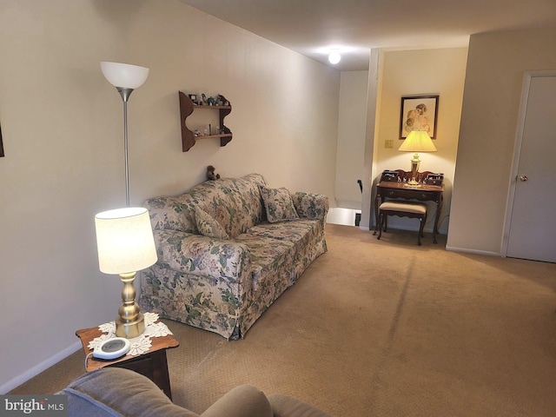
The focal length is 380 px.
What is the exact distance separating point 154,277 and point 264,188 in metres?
1.65

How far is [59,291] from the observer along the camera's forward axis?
7.68ft

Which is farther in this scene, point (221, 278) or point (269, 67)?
point (269, 67)

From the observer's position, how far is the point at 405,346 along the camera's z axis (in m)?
2.61

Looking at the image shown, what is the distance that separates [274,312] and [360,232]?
2613 millimetres

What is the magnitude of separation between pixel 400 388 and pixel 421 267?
2.06 meters

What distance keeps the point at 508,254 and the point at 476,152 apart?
47.9 inches

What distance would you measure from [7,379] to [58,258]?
0.69 meters

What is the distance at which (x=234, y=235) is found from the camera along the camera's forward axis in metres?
3.51

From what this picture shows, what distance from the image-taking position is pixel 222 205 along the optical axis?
11.2ft

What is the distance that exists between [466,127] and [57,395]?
4.44 meters

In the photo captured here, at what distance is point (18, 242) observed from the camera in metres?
2.10

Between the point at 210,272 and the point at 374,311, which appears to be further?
the point at 374,311

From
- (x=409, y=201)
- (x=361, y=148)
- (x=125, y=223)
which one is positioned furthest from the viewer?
(x=361, y=148)

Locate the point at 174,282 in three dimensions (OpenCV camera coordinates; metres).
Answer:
(-0.74, 0.53, 2.74)

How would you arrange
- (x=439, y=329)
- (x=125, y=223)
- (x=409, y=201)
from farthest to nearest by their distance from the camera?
(x=409, y=201)
(x=439, y=329)
(x=125, y=223)

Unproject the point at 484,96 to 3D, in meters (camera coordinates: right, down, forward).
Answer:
(2.21, -1.19, 4.09)

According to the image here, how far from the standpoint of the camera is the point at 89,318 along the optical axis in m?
2.57

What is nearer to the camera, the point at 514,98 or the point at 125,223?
the point at 125,223

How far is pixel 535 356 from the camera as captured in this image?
2502 millimetres

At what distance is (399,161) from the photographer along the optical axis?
17.6ft

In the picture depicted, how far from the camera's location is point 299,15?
325 centimetres

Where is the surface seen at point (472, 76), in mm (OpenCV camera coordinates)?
(2074, -1415, 4090)
